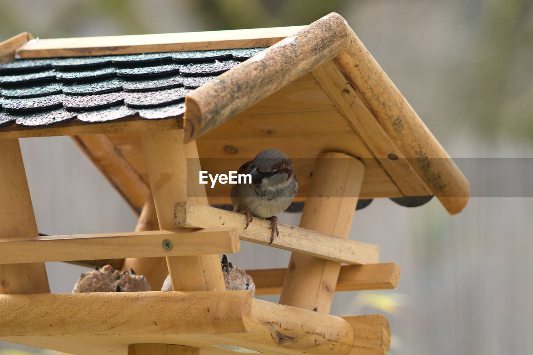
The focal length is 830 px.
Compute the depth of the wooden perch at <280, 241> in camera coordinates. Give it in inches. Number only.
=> 34.2
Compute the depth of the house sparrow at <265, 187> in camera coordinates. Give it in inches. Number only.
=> 34.6
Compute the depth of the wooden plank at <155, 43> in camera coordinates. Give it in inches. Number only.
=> 37.4
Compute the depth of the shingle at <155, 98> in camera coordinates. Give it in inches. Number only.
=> 29.4
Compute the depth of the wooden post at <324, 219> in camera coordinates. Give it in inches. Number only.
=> 40.6
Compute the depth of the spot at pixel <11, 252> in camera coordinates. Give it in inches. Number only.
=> 32.2
